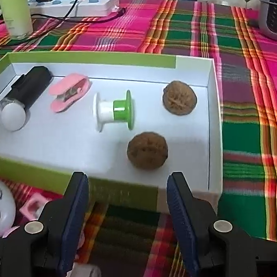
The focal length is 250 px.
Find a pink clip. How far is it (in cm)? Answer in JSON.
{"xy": [67, 88], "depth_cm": 23.3}
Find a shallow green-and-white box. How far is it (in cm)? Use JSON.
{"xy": [191, 65], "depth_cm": 24.0}
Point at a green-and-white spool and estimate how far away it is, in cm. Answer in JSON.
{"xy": [114, 110], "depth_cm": 20.6}
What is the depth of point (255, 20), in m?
0.39
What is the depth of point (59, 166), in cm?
19.6
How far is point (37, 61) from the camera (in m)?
0.28
